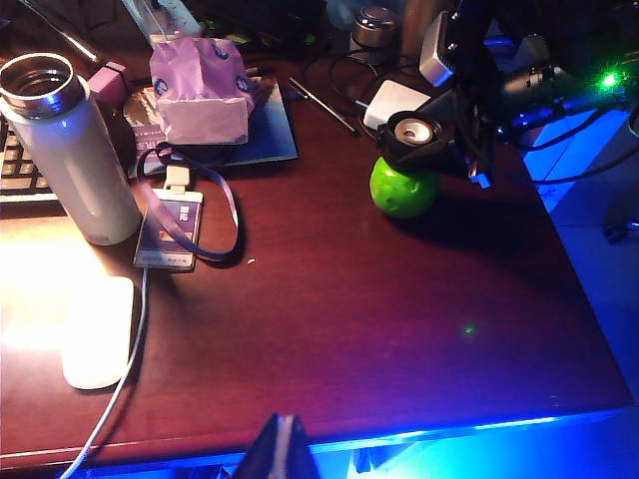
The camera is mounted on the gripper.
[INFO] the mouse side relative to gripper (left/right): Left.
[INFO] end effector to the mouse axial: 263mm.
